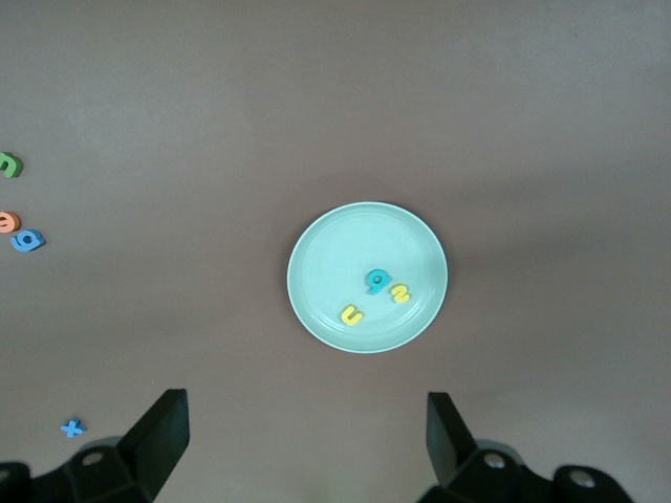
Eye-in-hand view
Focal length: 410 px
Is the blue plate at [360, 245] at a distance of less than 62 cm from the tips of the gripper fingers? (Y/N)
Y
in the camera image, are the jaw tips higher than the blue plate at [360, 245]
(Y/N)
N
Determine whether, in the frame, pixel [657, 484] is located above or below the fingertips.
below
